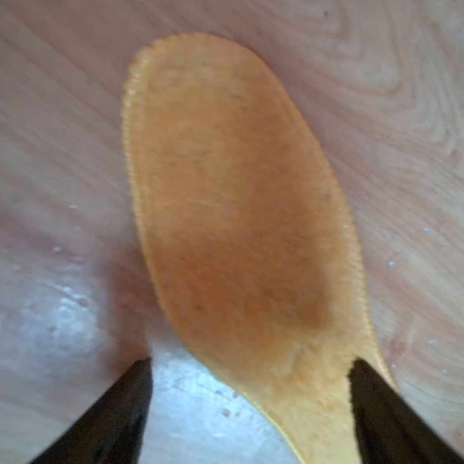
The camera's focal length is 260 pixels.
the amber-yellow insole at pixel column 248, row 239 offset from gripper (L/R) - right by 0.1 cm
end effector to the amber-yellow insole at pixel column 248, row 239 axial - 2.3 cm
hand-cam up/down offset from the gripper's centerline to the amber-yellow insole at pixel column 248, row 239 - up by 3.9 cm
